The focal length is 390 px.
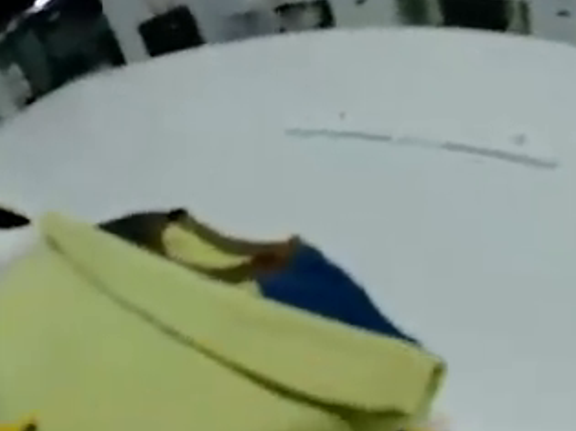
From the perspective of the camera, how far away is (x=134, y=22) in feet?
8.547

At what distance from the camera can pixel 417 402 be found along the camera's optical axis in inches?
5.56

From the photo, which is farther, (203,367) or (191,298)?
(191,298)

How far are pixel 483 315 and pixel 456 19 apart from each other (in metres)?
3.215

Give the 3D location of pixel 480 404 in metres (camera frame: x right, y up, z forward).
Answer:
(0.097, -0.085, 0.152)

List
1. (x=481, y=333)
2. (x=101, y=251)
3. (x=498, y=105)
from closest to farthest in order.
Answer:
(x=481, y=333) < (x=101, y=251) < (x=498, y=105)

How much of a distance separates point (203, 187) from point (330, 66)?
1.306 feet

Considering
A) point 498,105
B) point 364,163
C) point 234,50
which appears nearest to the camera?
point 364,163

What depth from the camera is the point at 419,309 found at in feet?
0.676

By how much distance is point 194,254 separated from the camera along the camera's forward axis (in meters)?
0.274

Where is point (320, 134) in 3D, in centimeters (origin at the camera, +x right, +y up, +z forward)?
(3.8, 9.0, 41.8)

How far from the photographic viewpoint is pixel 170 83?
826mm

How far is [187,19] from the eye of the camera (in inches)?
94.41

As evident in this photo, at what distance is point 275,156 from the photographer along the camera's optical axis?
39.3 centimetres

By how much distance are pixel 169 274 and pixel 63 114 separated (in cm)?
96.8

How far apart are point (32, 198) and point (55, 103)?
0.976m

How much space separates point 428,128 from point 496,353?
26.7 cm

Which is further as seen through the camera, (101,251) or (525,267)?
(101,251)

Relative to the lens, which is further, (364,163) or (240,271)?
(364,163)

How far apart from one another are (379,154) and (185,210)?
18.7 centimetres

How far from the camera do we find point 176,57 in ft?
3.781

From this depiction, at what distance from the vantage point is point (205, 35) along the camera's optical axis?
2523mm

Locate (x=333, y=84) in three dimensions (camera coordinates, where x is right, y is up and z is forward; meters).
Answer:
(0.074, 0.196, 0.553)
